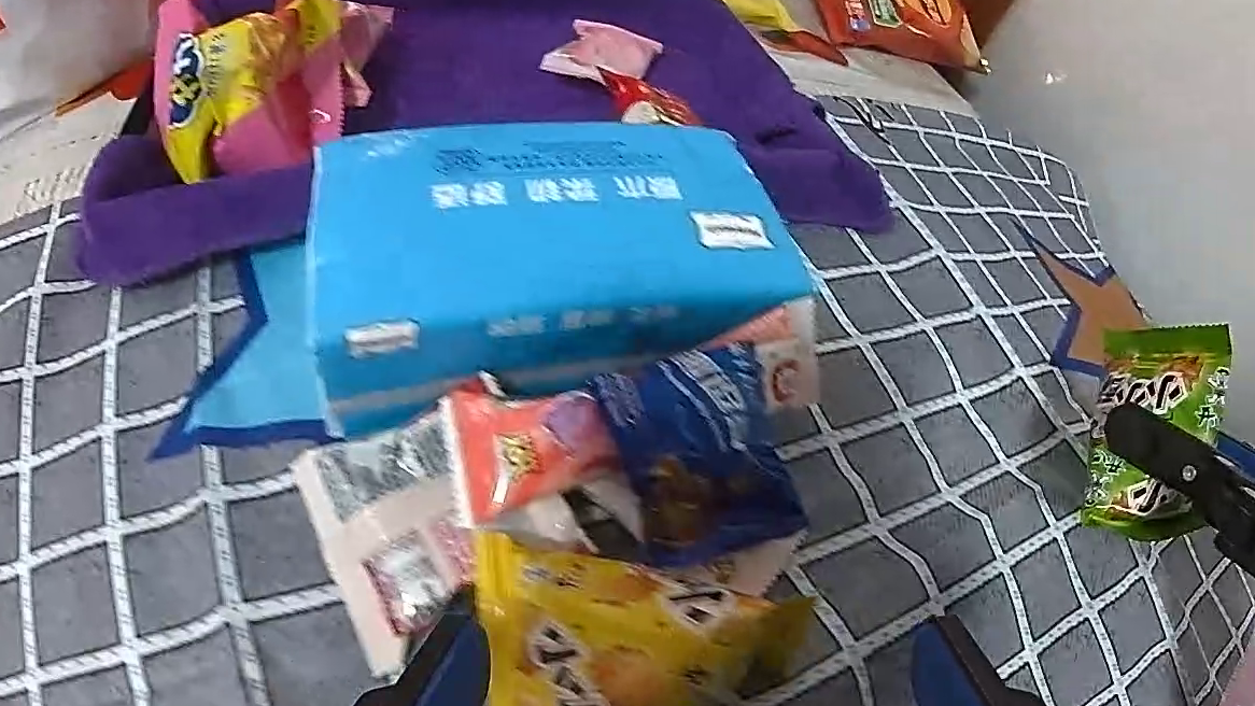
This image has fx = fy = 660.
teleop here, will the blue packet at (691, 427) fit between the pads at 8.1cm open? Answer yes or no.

yes

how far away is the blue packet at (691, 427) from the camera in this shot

18.0cm

